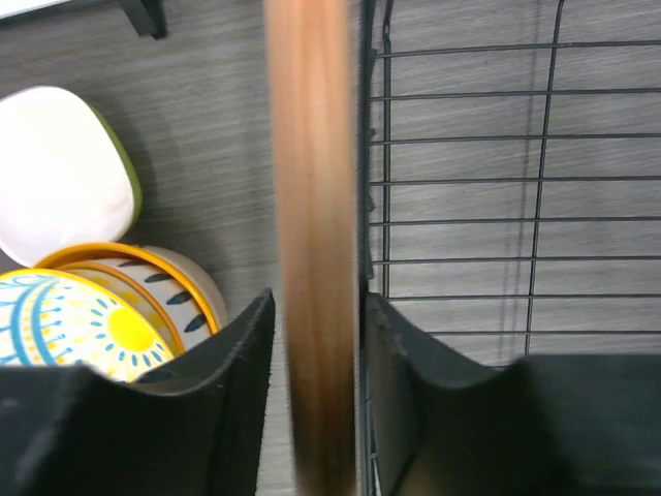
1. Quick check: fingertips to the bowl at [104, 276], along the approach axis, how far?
It's 36 millimetres.
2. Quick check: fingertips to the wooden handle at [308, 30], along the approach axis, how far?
It's 10 millimetres.
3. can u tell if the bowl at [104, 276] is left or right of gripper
From what I can see, left.
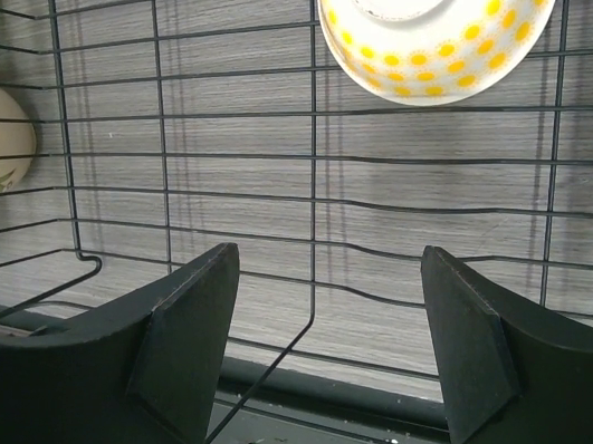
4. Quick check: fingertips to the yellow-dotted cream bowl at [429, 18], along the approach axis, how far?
It's 95 millimetres.
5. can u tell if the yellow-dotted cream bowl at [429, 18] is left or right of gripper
From what I can see, right.
